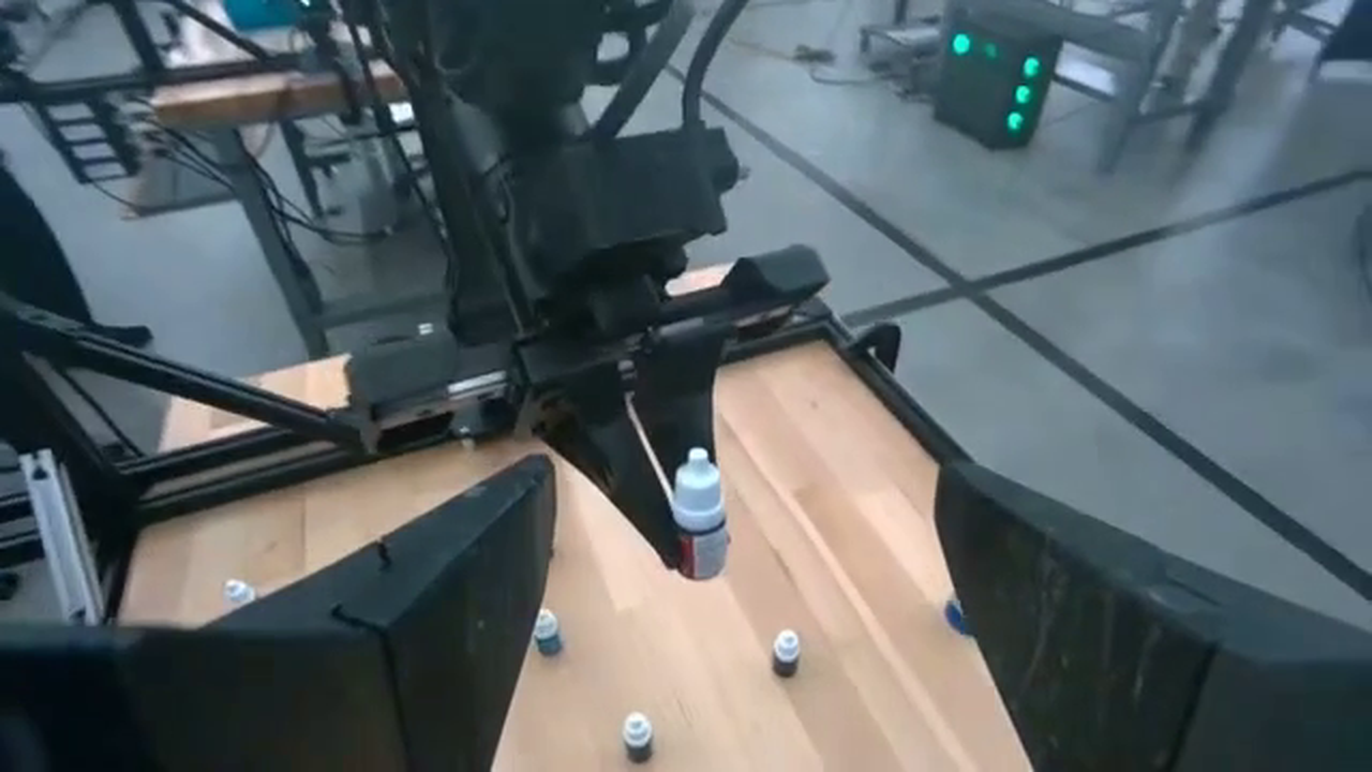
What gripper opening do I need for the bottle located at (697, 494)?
1.7 cm.

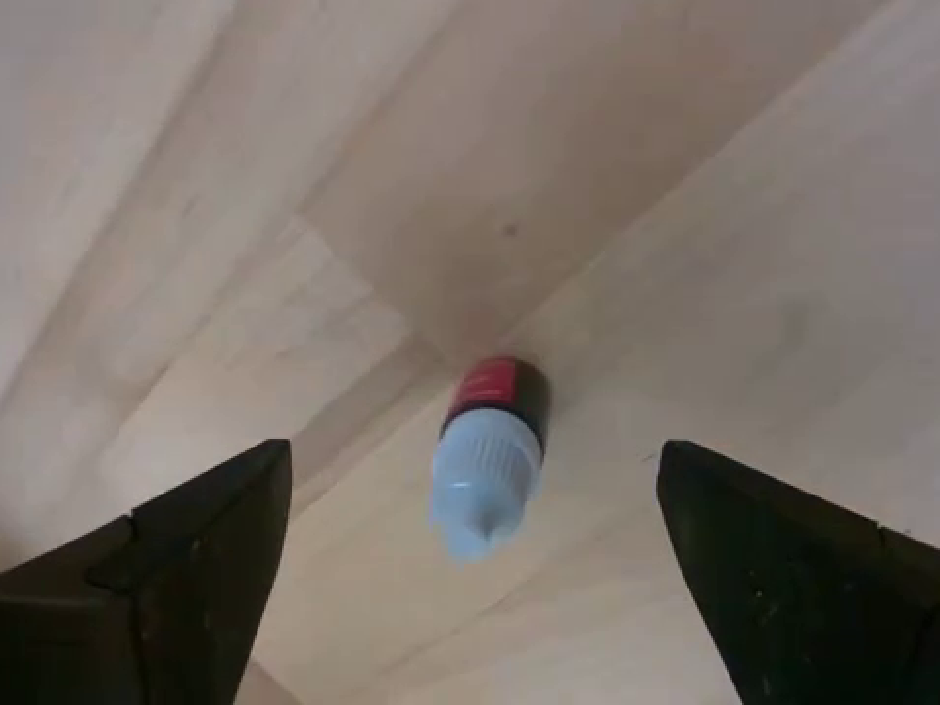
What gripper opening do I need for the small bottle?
1.7 cm.

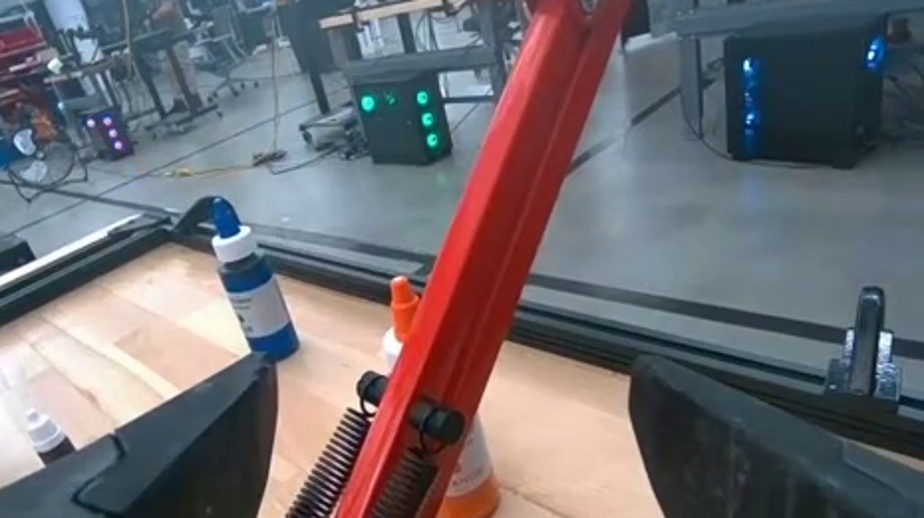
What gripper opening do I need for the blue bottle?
3.3 cm.

